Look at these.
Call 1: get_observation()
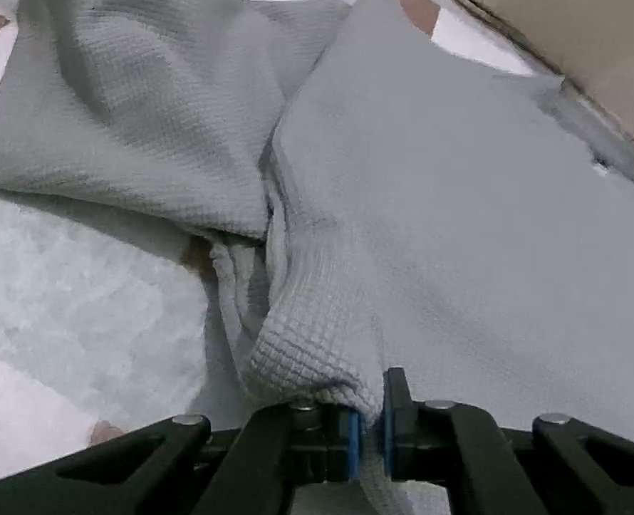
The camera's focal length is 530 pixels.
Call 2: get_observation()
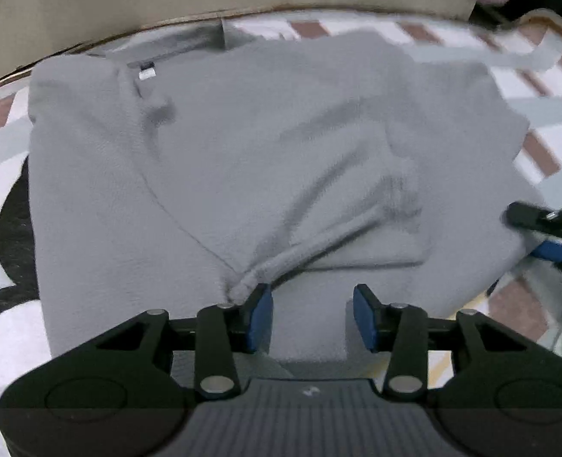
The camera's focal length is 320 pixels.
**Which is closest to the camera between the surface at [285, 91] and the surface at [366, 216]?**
the surface at [366, 216]

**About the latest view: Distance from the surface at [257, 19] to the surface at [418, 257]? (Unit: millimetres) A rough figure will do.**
378 mm

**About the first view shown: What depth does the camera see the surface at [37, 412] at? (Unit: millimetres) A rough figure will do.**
154 mm

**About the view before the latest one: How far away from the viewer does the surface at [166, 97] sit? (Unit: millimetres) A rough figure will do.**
196 mm

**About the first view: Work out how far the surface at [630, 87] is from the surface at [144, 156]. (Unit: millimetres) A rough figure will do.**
488 mm

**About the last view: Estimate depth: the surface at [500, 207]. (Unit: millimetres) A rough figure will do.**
211 mm

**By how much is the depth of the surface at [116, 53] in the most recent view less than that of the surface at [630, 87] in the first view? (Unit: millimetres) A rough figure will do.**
156 mm

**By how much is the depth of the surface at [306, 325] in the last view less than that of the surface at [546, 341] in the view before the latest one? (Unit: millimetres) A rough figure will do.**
80 mm

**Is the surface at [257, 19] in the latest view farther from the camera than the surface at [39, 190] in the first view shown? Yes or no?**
yes

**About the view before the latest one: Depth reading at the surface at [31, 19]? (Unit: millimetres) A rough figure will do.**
210 mm

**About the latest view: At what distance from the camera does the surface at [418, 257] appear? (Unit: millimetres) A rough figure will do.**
191 mm

